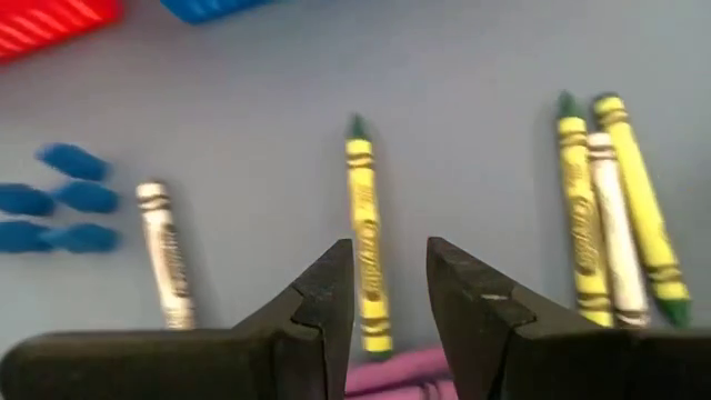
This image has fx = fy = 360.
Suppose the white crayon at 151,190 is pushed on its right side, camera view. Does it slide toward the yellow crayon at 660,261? no
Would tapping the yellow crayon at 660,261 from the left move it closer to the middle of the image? no
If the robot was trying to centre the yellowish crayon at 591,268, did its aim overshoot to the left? yes
